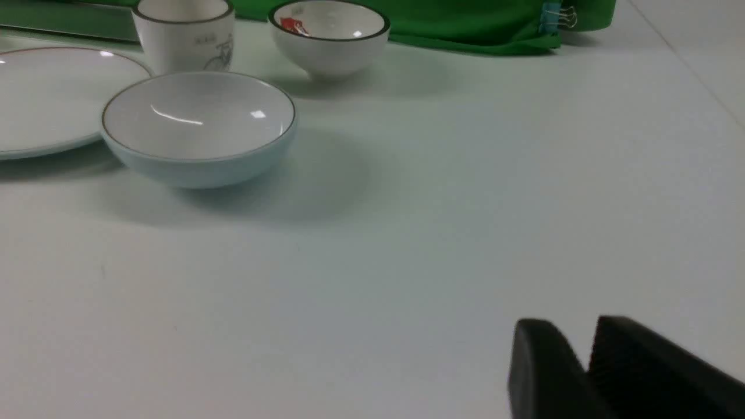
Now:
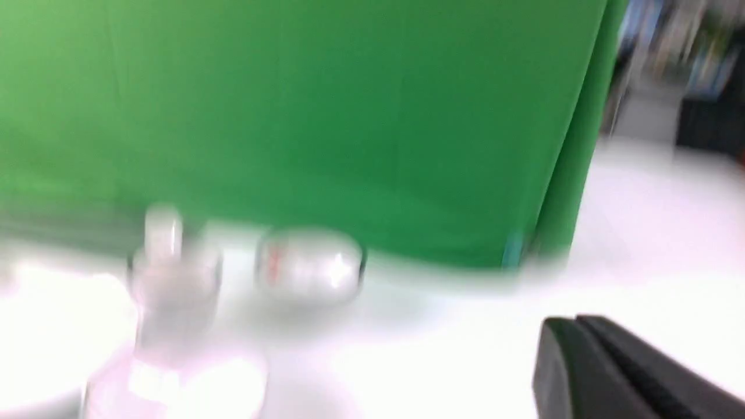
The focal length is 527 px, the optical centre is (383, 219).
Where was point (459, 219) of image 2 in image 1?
out of view
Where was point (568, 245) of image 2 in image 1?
[607, 21]
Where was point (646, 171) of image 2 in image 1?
out of view
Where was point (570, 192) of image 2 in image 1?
out of view
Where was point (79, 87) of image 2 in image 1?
out of view
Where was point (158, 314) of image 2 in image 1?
[168, 63]
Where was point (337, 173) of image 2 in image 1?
out of view
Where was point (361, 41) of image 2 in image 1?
out of view
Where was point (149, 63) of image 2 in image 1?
out of view
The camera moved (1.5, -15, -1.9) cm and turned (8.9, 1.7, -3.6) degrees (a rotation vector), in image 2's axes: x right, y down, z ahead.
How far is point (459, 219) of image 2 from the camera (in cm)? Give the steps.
In image 1: out of view, so can't triangulate
Estimated depth ~ 62.1 cm
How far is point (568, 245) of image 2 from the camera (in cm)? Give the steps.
In image 1: (607, 21)
Lens distortion: small
Corrected for the turn = (607, 21) rotated by (-8.9, -1.7, 3.6) degrees = (589, 125)
Parallax in y = 125 - 245 = -120 px
Pixels from centre = 125 - 219 = -94 px
Depth = (focal length * move down - pixels from centre * move ahead) / parallax = (527 * (-15) - (-94) * (-1.9)) / (-120) = (-7905 - 178.6) / (-120) = -8083.6 / (-120) = 67.4 cm
